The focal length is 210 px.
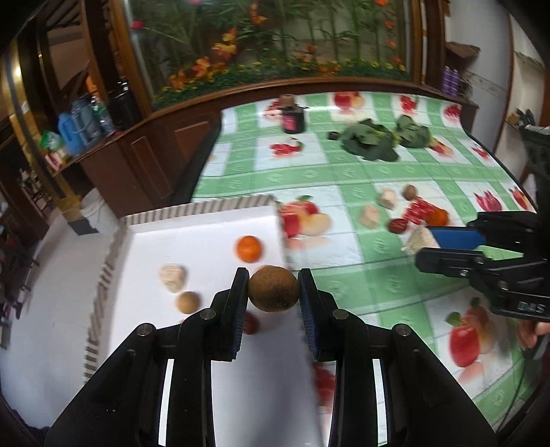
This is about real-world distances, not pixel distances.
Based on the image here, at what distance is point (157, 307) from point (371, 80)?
1.445m

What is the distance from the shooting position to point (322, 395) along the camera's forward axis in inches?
5.46

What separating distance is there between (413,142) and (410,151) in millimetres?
22

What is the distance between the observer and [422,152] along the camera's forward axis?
14.39 inches

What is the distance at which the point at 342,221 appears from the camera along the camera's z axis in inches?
10.63

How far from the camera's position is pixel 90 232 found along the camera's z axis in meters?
1.487

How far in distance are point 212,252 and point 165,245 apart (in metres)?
0.074

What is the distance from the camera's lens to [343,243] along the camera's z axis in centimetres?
24.8

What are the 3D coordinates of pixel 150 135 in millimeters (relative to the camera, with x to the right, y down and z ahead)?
(-781, -574, 1109)

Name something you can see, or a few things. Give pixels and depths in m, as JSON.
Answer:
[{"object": "red fruit", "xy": [251, 323], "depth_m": 0.182}, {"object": "bench", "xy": [344, 193], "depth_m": 0.306}, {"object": "round brown fruit", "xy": [273, 288], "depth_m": 0.106}, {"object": "white tray", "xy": [207, 227], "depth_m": 0.279}, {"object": "orange", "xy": [249, 248], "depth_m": 0.229}, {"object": "small brown fruit", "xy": [186, 301], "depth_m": 0.190}]

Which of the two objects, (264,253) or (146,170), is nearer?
(264,253)

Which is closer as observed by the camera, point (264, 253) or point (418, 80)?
point (264, 253)

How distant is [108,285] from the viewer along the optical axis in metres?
0.195

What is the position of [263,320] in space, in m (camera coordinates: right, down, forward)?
(-0.009, 0.093, 0.192)

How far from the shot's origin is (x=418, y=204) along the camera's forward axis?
27.0 centimetres

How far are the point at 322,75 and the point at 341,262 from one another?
1230 mm

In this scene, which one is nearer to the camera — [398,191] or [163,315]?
[163,315]

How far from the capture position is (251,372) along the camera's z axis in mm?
158
